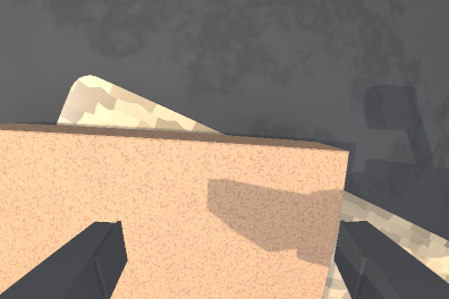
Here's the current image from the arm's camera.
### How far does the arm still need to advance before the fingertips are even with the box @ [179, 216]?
6.3 cm.

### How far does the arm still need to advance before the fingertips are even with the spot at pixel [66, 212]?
5.3 cm.

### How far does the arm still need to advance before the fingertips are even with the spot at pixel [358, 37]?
14.9 cm.

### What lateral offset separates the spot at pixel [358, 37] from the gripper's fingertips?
Right by 9.6 cm.

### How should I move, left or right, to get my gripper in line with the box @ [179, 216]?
Left.

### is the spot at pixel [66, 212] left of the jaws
Yes.

